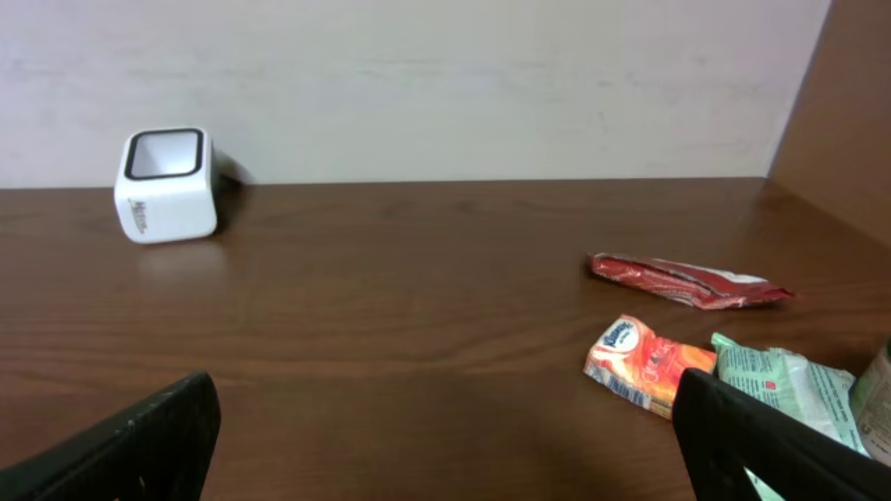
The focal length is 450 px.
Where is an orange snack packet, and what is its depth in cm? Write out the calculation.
Pixel: (635, 363)
Opposite edges: (632, 401), (661, 337)
Apparent size = sqrt((661 - 632)**2 + (401 - 337)**2) = 70 px
Actual size ~ 4.9 cm
Distance = focal length * actual size / apparent size = 450 * 4.9 / 70 = 31.5 cm
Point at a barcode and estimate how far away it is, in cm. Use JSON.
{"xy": [620, 388], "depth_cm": 30.7}
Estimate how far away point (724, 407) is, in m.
0.08
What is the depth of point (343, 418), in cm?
29.1
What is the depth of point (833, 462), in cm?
6.1
